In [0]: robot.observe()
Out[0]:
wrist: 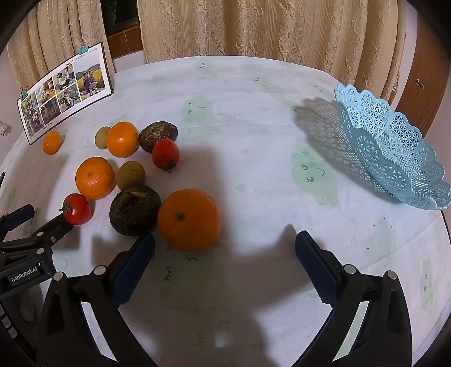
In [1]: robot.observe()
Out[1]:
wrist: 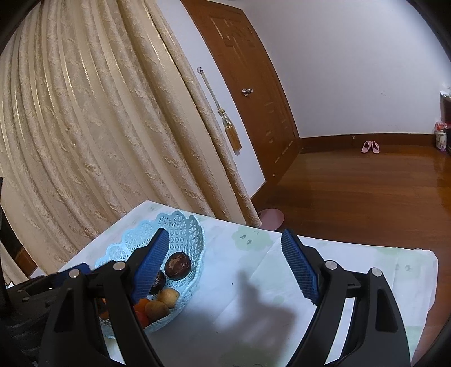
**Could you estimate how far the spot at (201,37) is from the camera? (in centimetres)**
102.5 cm

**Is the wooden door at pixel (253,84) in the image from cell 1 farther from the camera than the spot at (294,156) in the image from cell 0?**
yes

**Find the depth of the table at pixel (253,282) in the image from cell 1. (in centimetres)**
16.4 cm

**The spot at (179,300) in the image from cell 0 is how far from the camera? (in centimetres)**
9.0 cm

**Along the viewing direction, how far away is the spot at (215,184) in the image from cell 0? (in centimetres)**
14.2 cm

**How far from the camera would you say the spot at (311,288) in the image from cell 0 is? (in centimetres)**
9.1 cm

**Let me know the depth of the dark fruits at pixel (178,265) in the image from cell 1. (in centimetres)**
19.9 cm

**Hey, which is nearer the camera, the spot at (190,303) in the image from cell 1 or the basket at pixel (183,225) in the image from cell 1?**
the spot at (190,303) in the image from cell 1

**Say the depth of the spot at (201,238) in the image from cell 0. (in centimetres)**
9.2 cm

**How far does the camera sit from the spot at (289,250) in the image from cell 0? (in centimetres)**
10.8 cm

